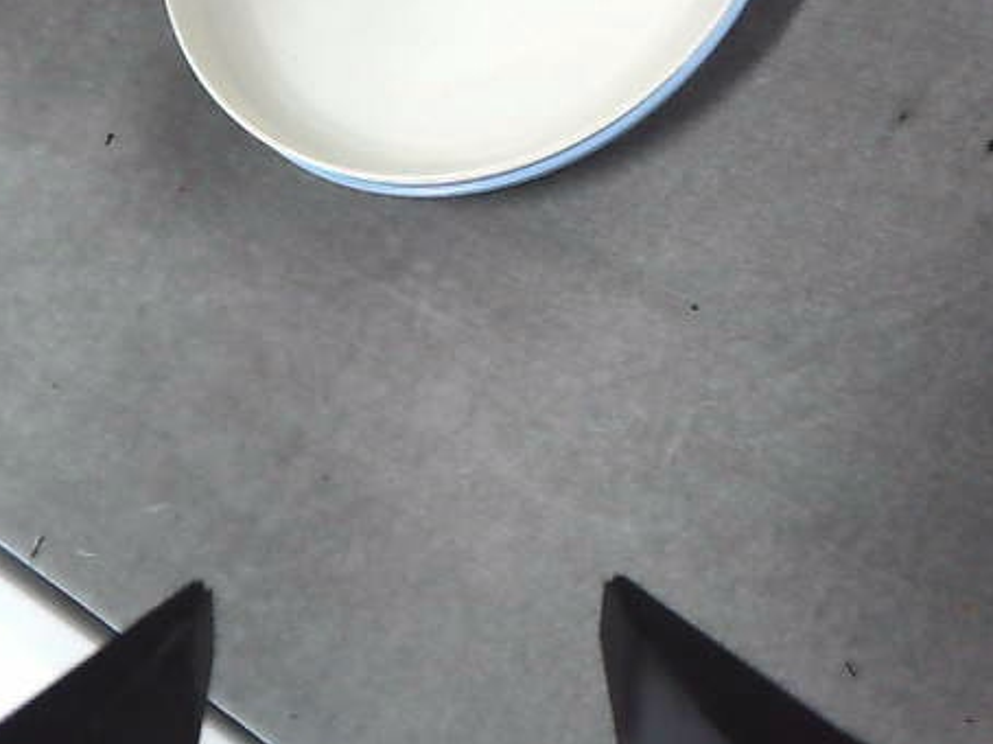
<question>whats the distance to the white plate at (425, 22) from the gripper fingers
Answer in centimeters. Leave out the unit.</question>
<answer>26.5</answer>
